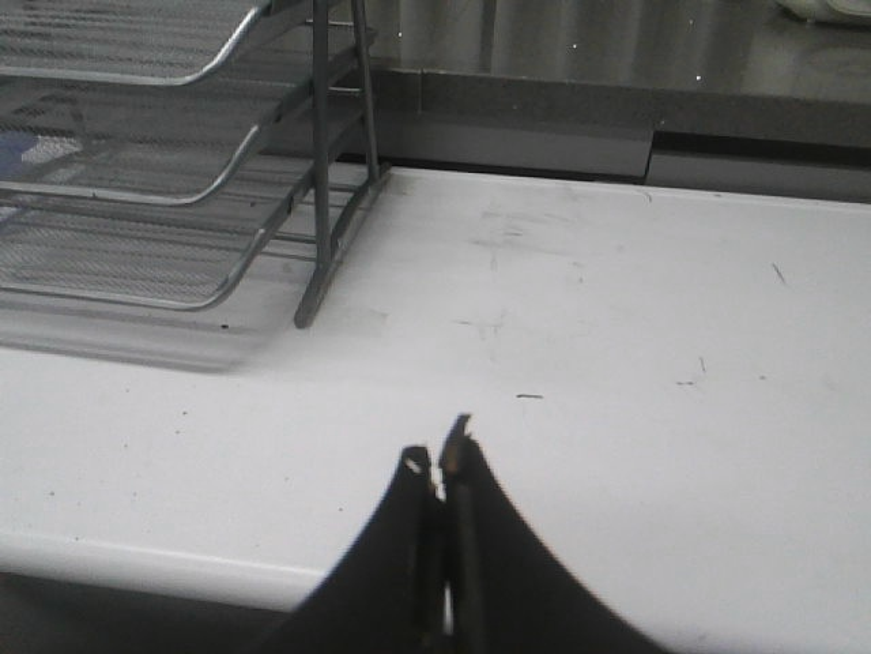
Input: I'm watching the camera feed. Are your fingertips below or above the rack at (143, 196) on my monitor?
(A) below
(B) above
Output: (A)
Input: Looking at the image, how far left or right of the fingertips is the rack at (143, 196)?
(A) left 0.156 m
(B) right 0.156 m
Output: (A)
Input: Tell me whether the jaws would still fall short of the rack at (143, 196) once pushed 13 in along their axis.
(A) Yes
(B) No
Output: (B)
